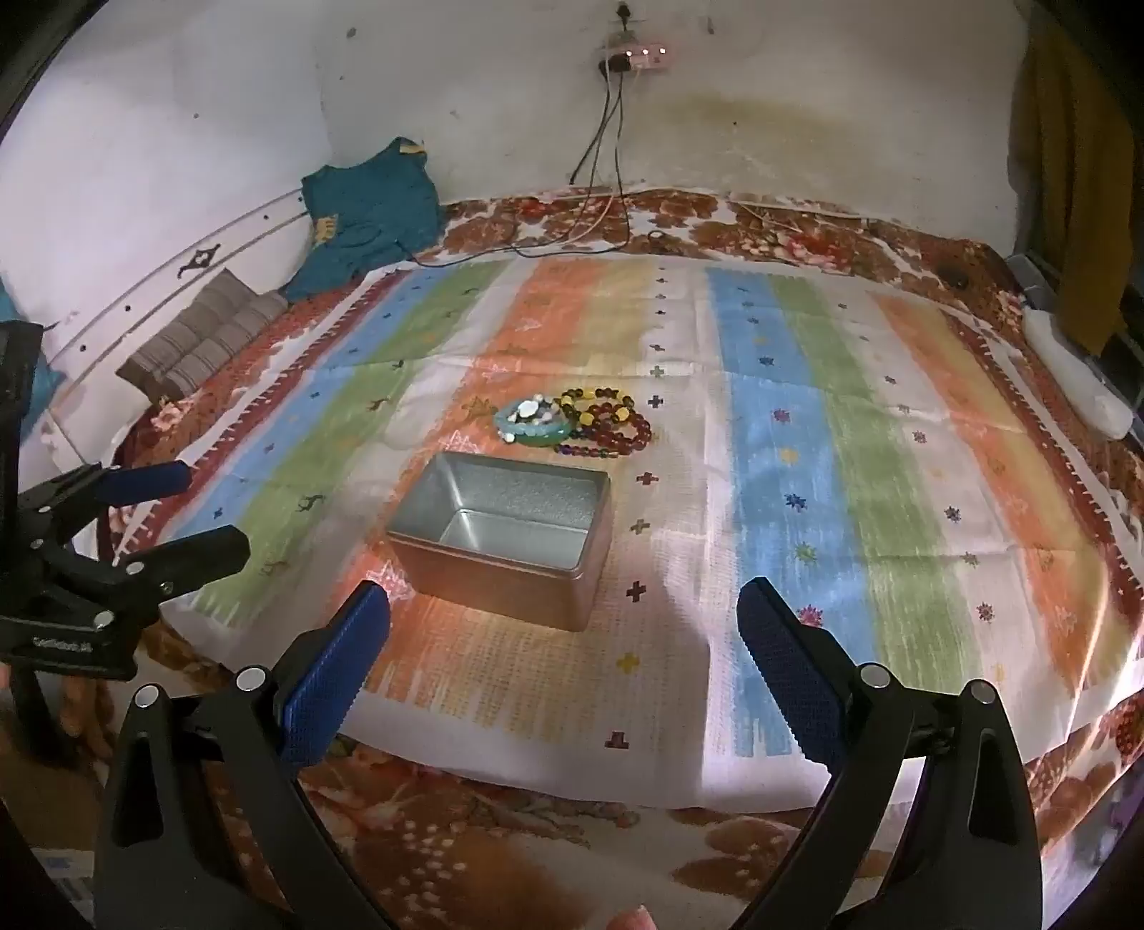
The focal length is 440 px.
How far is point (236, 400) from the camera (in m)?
0.56
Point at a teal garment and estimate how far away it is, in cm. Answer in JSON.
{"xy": [383, 202], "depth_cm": 96.3}
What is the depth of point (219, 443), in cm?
47.8
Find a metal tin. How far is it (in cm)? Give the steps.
Pixel: (490, 534)
Edges: (481, 609), (515, 460)
Size in pixels = √((515 - 481)² + (609 - 460)²) = 153 px
Real size ≈ 11.4 cm
Depth = focal length × real size / size in pixels = 440 × 11.4 / 153 = 32.8 cm
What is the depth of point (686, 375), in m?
0.49
